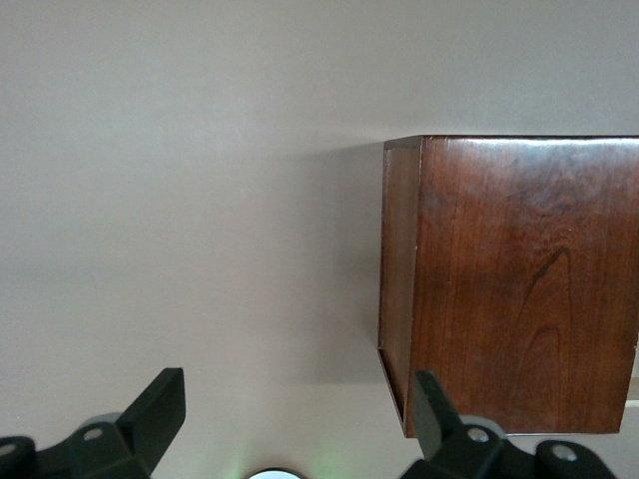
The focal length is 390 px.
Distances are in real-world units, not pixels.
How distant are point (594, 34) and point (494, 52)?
0.476 feet

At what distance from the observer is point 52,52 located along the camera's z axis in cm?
55.0

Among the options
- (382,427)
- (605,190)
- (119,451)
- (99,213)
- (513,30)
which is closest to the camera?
(119,451)

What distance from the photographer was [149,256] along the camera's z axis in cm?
62.1

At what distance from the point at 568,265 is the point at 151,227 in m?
0.572

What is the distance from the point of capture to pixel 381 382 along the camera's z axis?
2.228 ft

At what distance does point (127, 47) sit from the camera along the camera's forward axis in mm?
551

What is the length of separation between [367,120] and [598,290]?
1.211ft

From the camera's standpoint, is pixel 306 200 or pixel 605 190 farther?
pixel 306 200

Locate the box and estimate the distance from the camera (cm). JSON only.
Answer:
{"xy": [508, 280], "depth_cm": 41.4}

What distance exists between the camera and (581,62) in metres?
0.566

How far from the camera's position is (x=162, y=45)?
55.1 centimetres

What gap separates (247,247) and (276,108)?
0.219m

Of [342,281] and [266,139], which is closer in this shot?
[266,139]

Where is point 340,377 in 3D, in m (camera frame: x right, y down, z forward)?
(0.032, 0.234, 0.675)

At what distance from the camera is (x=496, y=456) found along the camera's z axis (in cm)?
9.7

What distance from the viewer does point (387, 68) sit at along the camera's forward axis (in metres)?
0.563

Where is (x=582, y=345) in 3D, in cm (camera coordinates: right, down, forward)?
(29.2, 11.5, 43.1)
